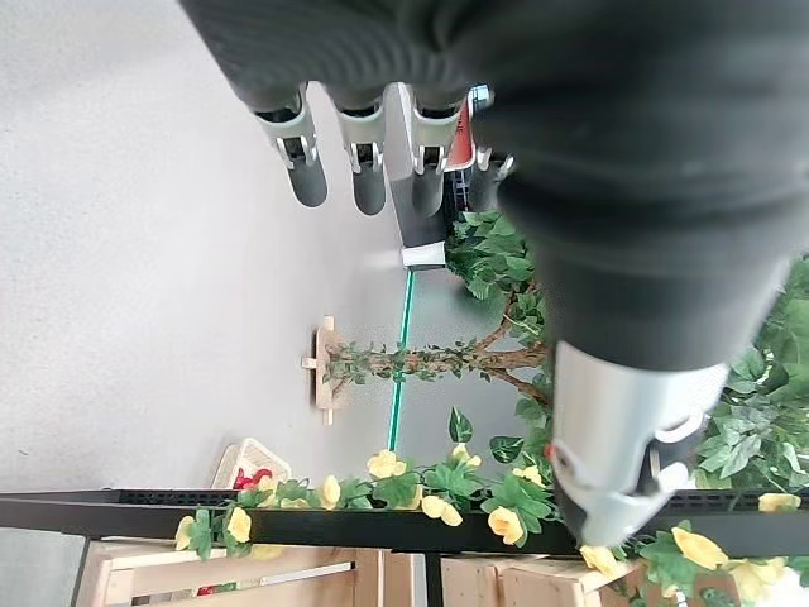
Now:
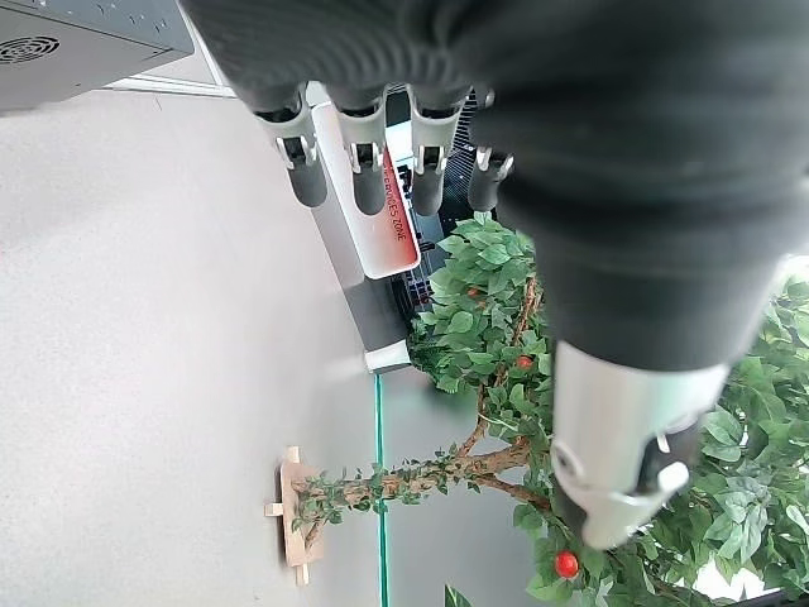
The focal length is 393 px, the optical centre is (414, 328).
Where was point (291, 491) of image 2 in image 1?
[324, 351]
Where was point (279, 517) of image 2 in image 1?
[313, 370]
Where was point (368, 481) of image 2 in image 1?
[391, 355]
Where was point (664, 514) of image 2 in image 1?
hidden
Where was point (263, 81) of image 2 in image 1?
on the gripper
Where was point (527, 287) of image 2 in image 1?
hidden
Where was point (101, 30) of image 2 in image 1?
out of view
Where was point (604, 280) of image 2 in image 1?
on the gripper
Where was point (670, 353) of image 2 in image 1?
on the gripper
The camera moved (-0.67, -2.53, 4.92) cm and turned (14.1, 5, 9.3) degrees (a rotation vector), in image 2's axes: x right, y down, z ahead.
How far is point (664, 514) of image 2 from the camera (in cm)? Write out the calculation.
In image 1: hidden, so can't triangulate
Depth by eye ≈ 74.7 cm
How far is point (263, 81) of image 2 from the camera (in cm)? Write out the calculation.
In image 1: it moves with the camera, so can't triangulate
Depth by eye ≈ 7.9 cm
